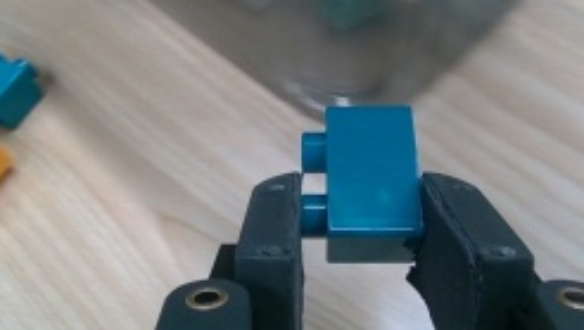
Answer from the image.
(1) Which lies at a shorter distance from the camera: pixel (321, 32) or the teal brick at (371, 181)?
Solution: the teal brick at (371, 181)
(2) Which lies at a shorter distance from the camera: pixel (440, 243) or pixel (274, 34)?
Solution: pixel (440, 243)
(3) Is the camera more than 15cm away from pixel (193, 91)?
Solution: yes
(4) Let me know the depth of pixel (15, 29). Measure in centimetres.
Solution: 23.0cm
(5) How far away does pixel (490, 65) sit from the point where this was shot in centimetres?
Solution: 19.2cm
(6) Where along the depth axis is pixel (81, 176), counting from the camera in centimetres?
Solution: 18.4cm
